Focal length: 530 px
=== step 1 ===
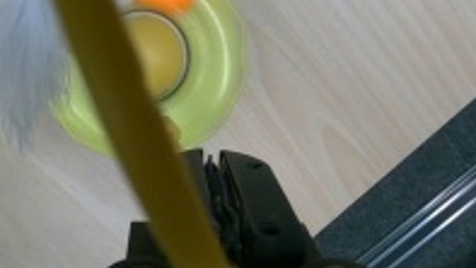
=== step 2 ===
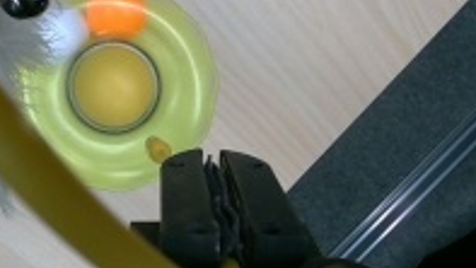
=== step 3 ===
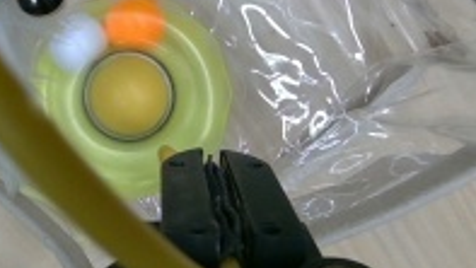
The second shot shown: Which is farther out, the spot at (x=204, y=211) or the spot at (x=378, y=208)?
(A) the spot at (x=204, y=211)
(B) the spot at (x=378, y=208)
(B) the spot at (x=378, y=208)
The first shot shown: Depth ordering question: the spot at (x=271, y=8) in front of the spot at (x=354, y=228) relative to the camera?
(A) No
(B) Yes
(B) Yes
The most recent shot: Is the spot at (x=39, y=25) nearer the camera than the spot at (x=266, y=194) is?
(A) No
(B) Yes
(A) No
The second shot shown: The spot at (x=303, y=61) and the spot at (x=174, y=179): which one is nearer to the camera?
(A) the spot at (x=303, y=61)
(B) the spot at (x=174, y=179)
(B) the spot at (x=174, y=179)
